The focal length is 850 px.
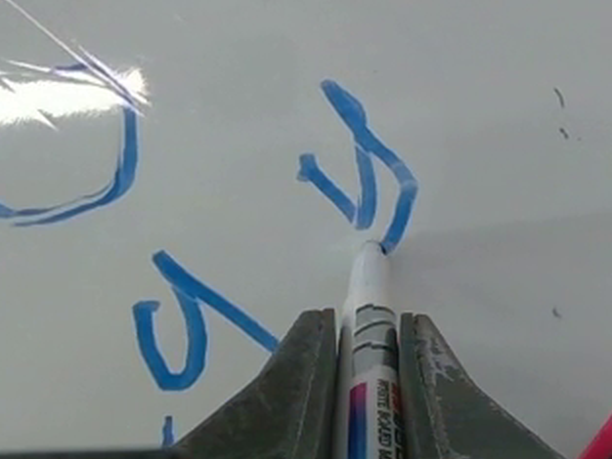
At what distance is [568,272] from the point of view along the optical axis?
17.9 cm

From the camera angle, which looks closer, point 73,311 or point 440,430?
point 440,430

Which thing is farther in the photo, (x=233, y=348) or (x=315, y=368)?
(x=233, y=348)

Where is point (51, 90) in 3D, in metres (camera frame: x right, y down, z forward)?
(-0.047, -0.026, 0.162)

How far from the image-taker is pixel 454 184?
175mm

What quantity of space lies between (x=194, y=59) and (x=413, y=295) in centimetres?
6.7

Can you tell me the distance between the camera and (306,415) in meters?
0.097

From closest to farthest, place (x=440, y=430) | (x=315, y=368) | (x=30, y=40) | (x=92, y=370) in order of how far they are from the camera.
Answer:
(x=440, y=430)
(x=315, y=368)
(x=30, y=40)
(x=92, y=370)

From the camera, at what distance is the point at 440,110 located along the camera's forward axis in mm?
169

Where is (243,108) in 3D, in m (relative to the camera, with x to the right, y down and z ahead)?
(-0.012, -0.024, 0.167)

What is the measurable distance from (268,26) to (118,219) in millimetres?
49

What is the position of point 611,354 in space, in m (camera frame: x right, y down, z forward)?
(0.068, 0.028, 0.186)

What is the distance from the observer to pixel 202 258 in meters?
0.177

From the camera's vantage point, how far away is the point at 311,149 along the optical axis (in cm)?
17.2

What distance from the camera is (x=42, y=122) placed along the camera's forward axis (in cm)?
16.4

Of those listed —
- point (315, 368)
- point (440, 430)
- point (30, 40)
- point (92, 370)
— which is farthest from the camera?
point (92, 370)

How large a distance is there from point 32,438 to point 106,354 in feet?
0.079

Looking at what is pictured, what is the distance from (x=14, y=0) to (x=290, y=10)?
1.96 inches

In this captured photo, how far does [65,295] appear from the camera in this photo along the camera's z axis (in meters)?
0.174

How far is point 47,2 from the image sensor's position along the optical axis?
0.157m

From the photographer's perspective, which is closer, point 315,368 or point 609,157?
point 315,368

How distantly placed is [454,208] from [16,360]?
0.306 ft

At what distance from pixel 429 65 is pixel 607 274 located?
61 millimetres
